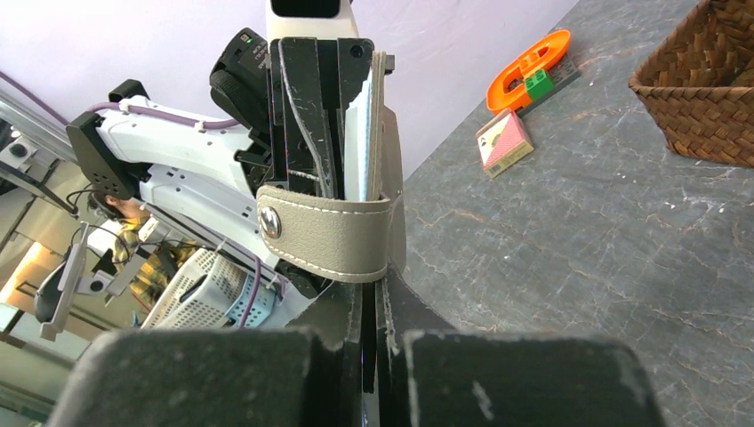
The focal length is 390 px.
Width across the strap at (331, 236), please. [cm] No need to be exact. 2 centimeters
In three-dimensional space, how far apart are the strap at (331, 236) and the divided basket at (700, 108), in cm? No need to be exact. 29 centimeters
What is the distance between the camera and the strap at (331, 236), in cm? No need to be exact. 10 centimeters
Along the viewing direction, how far away is the divided basket at (700, 108), in cm? No need to be exact. 26 centimeters
